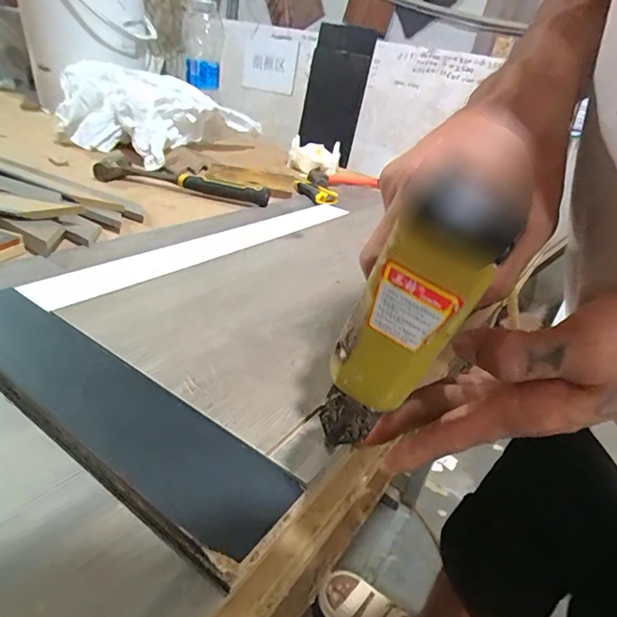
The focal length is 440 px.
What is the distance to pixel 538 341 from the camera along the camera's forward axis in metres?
0.179

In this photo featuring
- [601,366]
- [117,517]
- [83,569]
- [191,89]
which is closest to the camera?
[601,366]

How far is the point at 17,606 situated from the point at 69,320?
0.623ft

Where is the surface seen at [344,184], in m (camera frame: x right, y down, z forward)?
(0.072, -0.247, 0.880)

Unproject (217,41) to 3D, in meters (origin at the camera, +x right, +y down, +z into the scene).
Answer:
(-0.215, -0.634, 1.046)

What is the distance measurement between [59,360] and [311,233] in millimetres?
344

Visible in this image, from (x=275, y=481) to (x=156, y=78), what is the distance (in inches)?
37.85

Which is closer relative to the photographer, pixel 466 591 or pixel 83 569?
pixel 83 569

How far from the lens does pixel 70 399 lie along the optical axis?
0.868 ft

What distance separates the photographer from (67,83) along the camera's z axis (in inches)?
34.01

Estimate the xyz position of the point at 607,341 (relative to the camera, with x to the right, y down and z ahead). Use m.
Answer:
(0.112, 0.012, 0.166)

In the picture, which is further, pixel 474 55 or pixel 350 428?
pixel 474 55

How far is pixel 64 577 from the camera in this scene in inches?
7.27

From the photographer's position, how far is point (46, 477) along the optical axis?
220mm

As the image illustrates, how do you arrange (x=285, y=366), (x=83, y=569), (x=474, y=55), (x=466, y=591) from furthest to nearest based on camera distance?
(x=474, y=55) → (x=466, y=591) → (x=285, y=366) → (x=83, y=569)

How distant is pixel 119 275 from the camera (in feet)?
1.418

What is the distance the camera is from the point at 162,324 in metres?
0.332

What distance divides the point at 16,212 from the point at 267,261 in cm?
26.7

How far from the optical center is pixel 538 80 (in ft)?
0.694

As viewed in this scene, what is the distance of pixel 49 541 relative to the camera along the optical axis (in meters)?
0.196

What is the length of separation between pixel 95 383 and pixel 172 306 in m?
0.101

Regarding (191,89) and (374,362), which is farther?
(191,89)

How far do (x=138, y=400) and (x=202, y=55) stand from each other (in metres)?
1.034
